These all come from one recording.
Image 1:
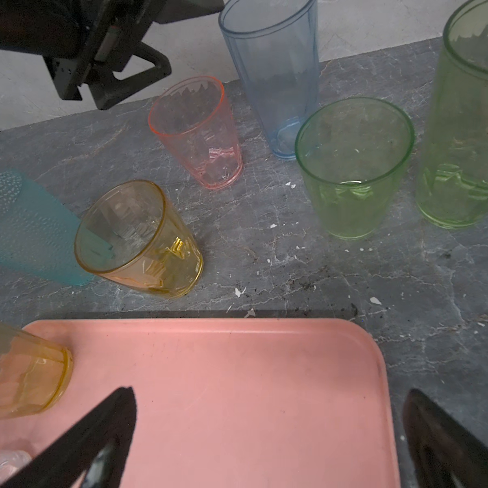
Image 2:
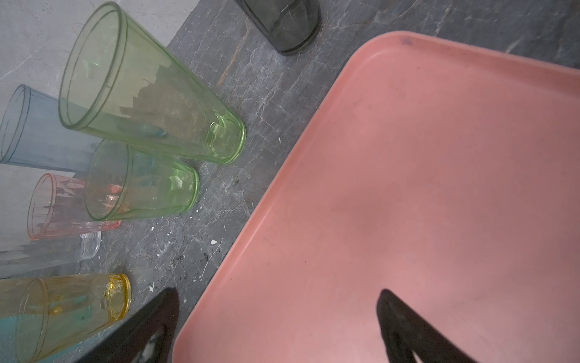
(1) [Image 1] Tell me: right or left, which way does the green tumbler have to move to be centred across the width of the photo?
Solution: Left.
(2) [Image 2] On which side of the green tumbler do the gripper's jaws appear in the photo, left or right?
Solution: Right.
